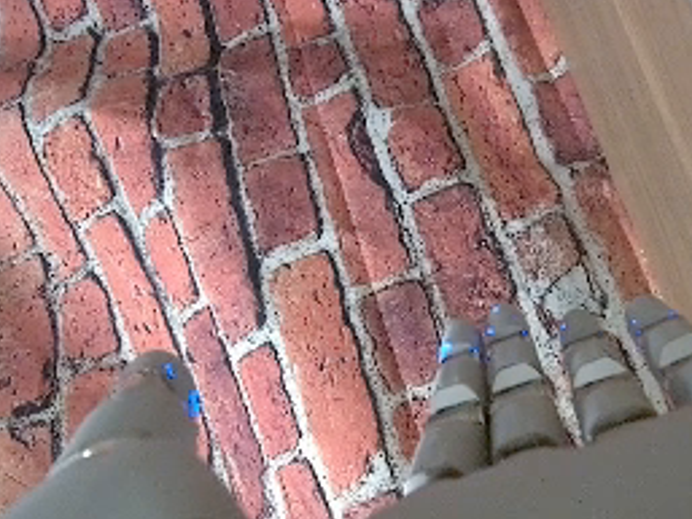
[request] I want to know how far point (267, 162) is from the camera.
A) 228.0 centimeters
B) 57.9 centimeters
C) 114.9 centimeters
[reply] B
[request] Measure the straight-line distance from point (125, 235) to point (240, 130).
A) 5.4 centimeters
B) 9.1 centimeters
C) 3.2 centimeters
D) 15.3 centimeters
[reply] D
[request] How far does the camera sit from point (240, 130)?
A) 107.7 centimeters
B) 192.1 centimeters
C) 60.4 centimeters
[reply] C
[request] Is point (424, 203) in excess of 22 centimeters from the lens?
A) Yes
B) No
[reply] A
